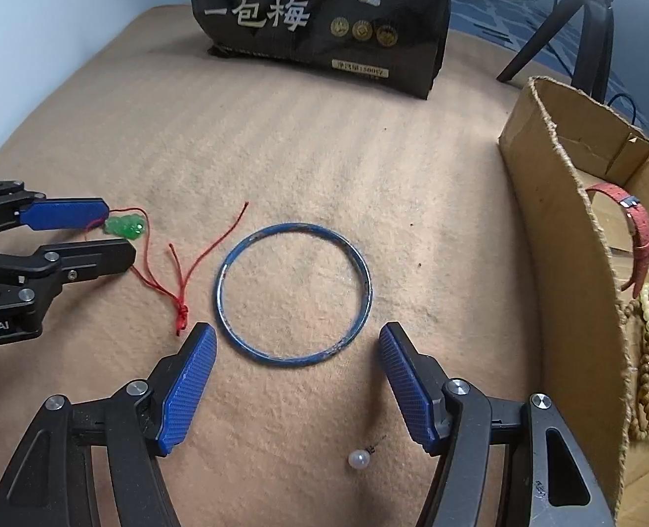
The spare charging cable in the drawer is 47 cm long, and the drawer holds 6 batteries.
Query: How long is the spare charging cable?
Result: 47 cm
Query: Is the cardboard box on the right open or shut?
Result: open
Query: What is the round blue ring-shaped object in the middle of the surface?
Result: a bangle
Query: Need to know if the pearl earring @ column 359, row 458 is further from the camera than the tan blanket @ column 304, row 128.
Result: no
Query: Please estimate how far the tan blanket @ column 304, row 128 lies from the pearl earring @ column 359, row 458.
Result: ~7.2 inches
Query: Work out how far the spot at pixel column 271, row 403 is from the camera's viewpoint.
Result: ~4.4 inches
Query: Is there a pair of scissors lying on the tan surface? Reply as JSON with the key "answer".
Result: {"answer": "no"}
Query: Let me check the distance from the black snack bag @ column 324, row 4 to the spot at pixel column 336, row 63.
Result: ~2.0 inches
